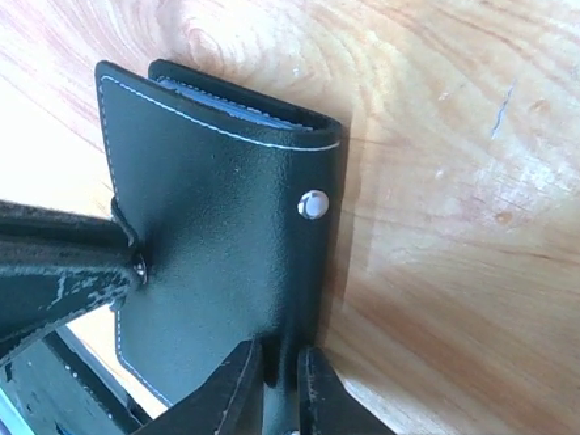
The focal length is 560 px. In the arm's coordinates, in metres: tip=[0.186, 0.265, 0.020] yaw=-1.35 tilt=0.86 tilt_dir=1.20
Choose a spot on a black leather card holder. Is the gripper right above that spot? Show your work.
Black leather card holder: pixel (225, 157)
Where the gripper would land: (303, 342)
Error right in the picture ~ -0.009 m
Error up in the picture ~ 0.051 m
Picture right, in the arm's axes = (cos(yaw), sin(yaw)) = (cos(-1.35), sin(-1.35)) = (0.219, -0.976)
Picture up, in the arm's axes = (-sin(yaw), cos(yaw)) = (0.976, 0.219)
Move = error right * picture right + error up * picture up = -0.009 * (0.219, -0.976) + 0.051 * (0.976, 0.219) = (0.048, 0.020) m
Goal = tip + move = (0.186, 0.265) + (0.048, 0.020) = (0.234, 0.285) m
Distance to move = sqrt(0.048**2 + 0.020**2) = 0.052 m
Lined up (within 0.02 m)? 0.052 >= 0.02, so no
